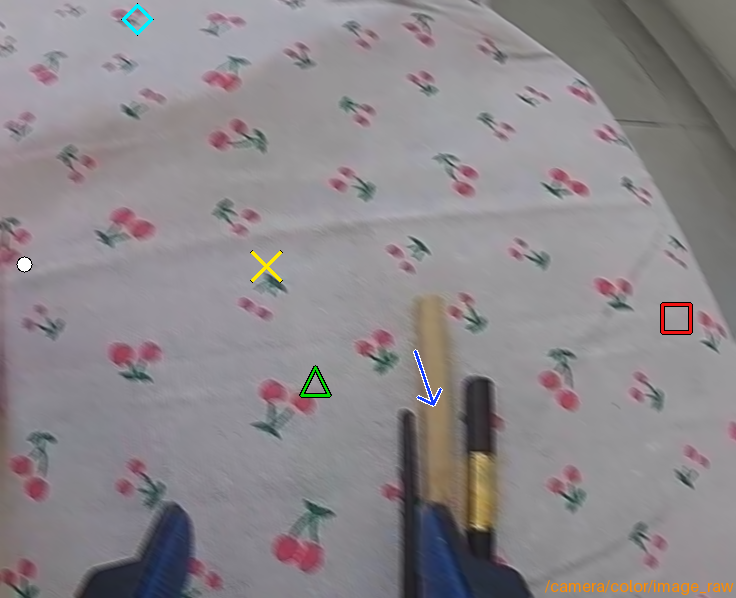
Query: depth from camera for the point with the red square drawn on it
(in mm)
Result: 179 mm.
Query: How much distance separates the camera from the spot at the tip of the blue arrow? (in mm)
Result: 150 mm.
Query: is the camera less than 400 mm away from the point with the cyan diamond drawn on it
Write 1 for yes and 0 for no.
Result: 1
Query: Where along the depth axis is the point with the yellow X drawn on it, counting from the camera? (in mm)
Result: 165 mm.
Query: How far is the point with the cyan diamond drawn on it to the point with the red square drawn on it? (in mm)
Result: 233 mm.
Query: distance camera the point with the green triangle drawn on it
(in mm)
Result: 151 mm.
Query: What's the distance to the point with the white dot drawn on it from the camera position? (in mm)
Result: 156 mm.
